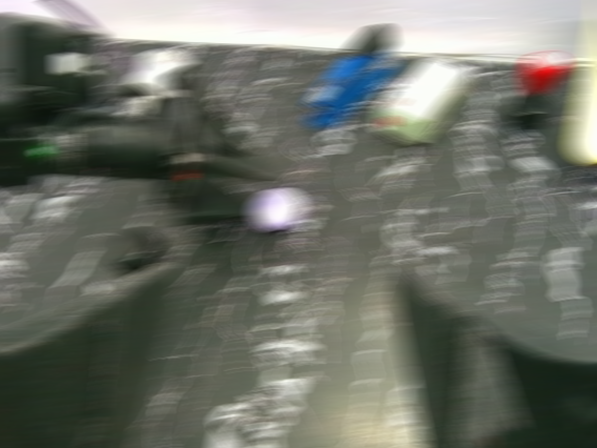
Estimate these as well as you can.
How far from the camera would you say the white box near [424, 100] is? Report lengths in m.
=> 0.455 m
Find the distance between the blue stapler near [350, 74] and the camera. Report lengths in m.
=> 0.495 m
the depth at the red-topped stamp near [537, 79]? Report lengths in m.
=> 0.412 m
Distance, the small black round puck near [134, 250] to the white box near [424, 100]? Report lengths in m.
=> 0.349 m
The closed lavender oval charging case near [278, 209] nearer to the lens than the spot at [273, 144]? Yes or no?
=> yes
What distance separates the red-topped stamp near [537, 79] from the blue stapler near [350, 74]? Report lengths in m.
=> 0.202 m
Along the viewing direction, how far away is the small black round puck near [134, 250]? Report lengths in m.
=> 0.421 m
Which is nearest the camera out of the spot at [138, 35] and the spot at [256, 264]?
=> the spot at [256, 264]
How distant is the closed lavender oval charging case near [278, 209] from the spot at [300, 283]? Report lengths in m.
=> 0.081 m
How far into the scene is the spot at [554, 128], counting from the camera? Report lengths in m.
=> 0.450 m
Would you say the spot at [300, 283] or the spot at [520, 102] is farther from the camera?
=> the spot at [520, 102]
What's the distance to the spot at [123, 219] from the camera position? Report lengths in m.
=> 0.476 m
